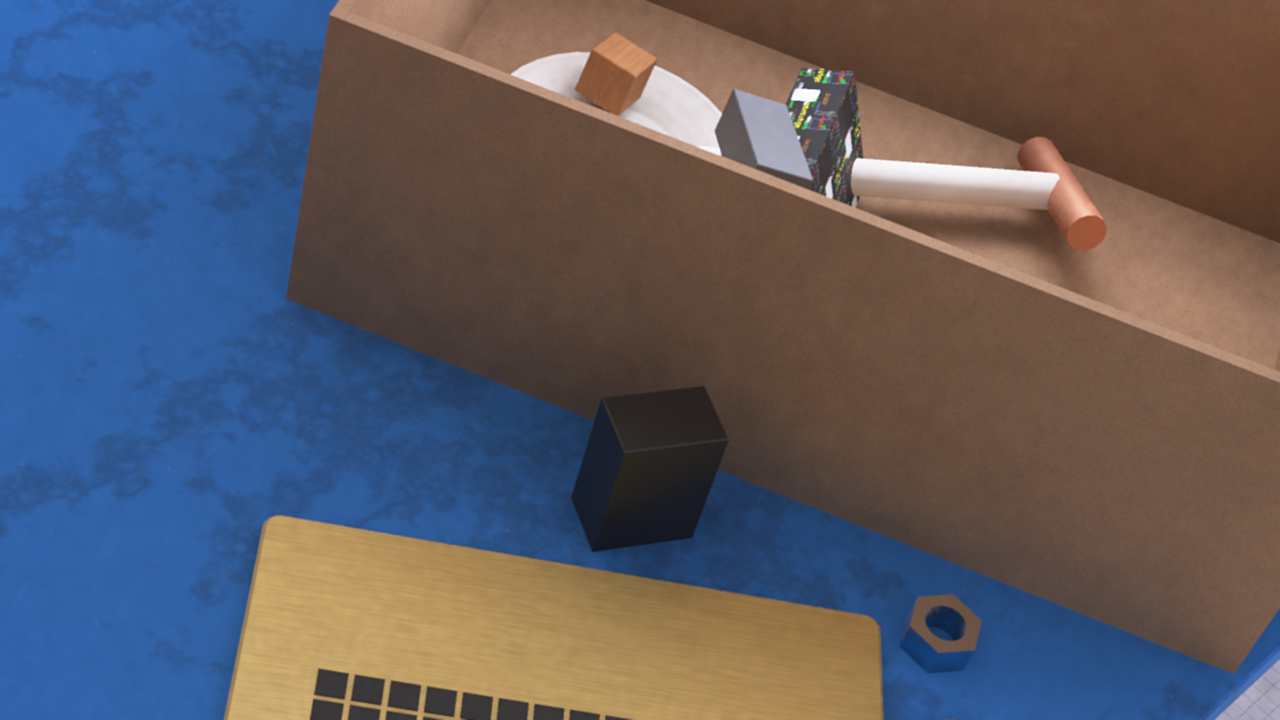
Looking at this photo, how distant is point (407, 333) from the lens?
4.530 ft

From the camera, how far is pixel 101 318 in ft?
4.435

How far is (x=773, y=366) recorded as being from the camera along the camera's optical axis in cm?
130.6

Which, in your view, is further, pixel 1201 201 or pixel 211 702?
pixel 1201 201

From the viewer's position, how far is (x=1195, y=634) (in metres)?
1.343

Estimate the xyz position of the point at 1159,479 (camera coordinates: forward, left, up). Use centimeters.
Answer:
(127.2, -28.4, -6.5)

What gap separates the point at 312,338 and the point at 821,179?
0.329 m

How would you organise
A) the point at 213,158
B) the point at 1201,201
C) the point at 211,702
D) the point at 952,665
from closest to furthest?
the point at 211,702 < the point at 952,665 < the point at 213,158 < the point at 1201,201

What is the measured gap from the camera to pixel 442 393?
1.369 metres

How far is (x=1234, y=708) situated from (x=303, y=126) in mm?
1422

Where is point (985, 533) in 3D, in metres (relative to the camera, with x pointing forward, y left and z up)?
(1.341, -0.199, -0.100)

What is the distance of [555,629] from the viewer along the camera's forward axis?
49.46 inches

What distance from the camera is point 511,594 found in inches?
49.83

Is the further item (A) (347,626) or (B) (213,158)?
(B) (213,158)

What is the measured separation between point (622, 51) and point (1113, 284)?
14.30 inches

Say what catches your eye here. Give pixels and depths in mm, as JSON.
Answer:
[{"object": "box", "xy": [648, 468], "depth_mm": 1268}, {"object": "nut", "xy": [946, 620], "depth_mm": 1323}]

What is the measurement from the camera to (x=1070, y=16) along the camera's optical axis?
1558mm

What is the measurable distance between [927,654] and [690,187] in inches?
11.61
